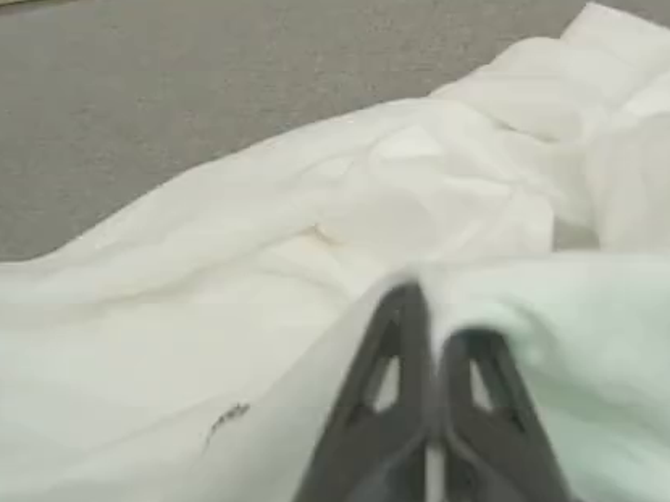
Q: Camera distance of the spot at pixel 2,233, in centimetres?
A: 36.9
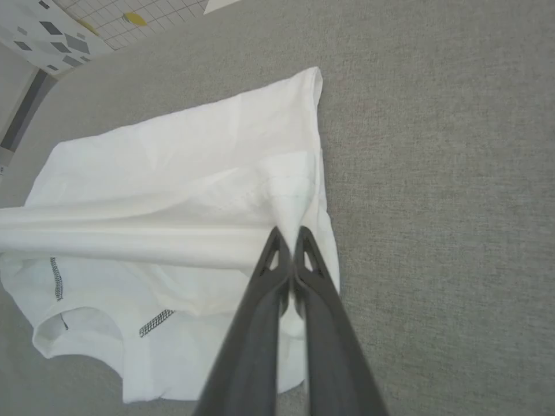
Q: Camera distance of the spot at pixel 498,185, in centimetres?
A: 14.4
